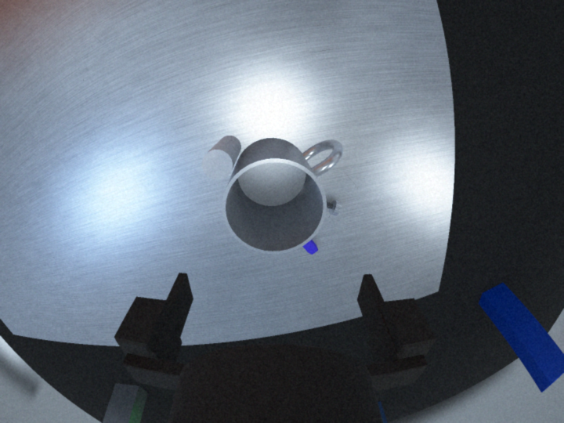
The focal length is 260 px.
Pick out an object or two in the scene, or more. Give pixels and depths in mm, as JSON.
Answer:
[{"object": "plug", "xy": [311, 247], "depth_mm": 336}, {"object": "mug", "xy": [277, 195], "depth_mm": 308}, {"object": "bolt", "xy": [334, 207], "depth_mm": 307}, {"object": "cylinder", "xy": [222, 157], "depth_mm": 209}]

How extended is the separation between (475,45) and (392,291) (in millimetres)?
1315

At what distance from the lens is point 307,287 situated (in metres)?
0.380

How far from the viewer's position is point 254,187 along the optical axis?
0.992 ft

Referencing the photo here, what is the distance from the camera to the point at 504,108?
3.186 feet

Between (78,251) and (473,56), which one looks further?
(473,56)

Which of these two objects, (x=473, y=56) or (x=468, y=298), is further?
(x=468, y=298)

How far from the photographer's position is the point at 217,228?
327mm

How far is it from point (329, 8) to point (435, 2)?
0.496 feet

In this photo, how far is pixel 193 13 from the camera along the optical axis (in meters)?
0.212

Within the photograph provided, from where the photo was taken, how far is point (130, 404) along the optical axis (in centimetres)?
169.6

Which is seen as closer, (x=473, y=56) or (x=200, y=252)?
(x=200, y=252)

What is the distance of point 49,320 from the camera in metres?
0.415

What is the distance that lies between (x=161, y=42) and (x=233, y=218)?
0.217 meters

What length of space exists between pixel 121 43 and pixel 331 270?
0.418 meters

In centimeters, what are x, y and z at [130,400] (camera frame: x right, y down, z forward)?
(-150.4, 187.7, 173.8)

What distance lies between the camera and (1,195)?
27.3 cm

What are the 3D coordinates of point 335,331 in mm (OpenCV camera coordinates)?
(361, 810, 1573)
